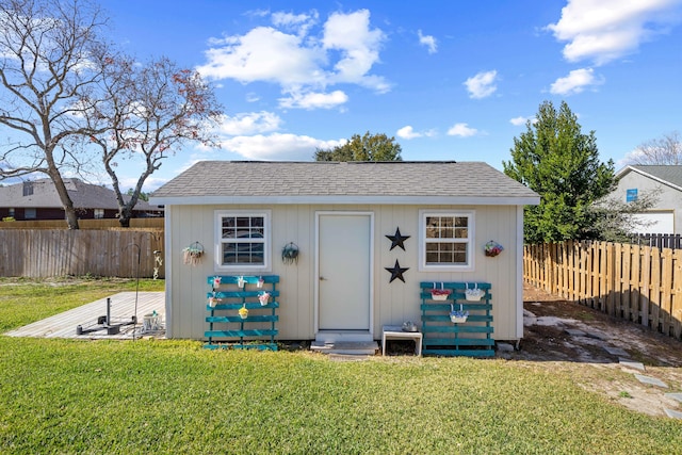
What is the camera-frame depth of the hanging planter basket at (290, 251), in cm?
555.1
